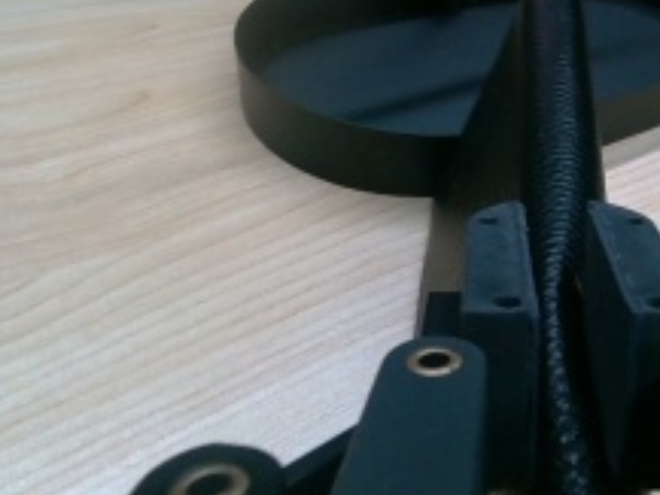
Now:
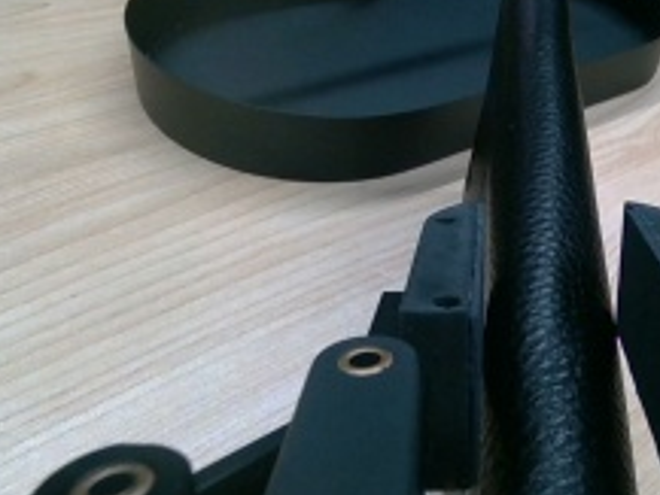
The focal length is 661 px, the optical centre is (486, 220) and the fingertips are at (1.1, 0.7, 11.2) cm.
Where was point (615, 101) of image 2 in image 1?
out of view
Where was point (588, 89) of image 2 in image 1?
out of view
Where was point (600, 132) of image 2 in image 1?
out of view
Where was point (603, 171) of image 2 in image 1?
out of view
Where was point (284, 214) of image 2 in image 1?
[384, 226]
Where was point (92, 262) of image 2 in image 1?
[213, 271]
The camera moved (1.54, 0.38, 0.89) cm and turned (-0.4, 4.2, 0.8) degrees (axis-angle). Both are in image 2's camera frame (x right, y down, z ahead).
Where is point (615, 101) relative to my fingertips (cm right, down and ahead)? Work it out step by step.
Same point in image 1: out of view, so can't triangulate
Estimated depth ~ 34.9 cm
Right of the camera = (x - centre x) * depth / focal length = (615 - 486) * 34.9 / 661 = 6.8 cm
Down from the camera = (y - centre y) * depth / focal length = (101 - 220) * 34.9 / 661 = -6.3 cm
Offset = (right, down, depth) - fingertips = (6.8, -6.3, 34.9) - (1.1, 0.7, 11.2) = (5.7, -7.0, 23.7) cm
Between the fingers? no
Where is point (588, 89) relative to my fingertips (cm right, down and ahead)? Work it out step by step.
Same point in image 1: out of view, so can't triangulate
Estimated depth ~ 32.4 cm
Right of the camera = (x - centre x) * depth / focal length = (588 - 486) * 32.4 / 661 = 5.0 cm
Down from the camera = (y - centre y) * depth / focal length = (89 - 220) * 32.4 / 661 = -6.4 cm
Offset = (right, down, depth) - fingertips = (5.0, -6.4, 32.4) - (1.1, 0.7, 11.2) = (3.9, -7.1, 21.2) cm
Between the fingers? no
